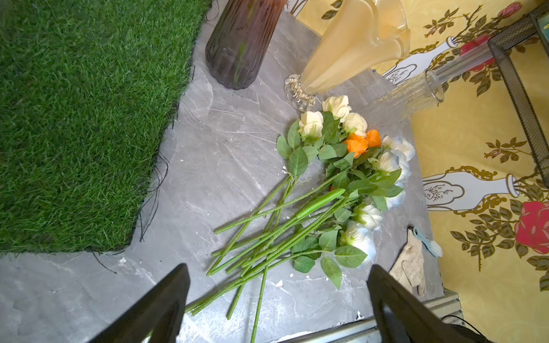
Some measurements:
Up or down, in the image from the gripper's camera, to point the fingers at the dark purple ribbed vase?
up
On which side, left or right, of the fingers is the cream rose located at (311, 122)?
right
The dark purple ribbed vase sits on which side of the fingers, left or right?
left
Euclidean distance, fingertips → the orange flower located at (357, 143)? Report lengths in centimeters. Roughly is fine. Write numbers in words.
forty-four centimetres
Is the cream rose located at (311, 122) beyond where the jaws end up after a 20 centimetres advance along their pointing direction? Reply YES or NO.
YES
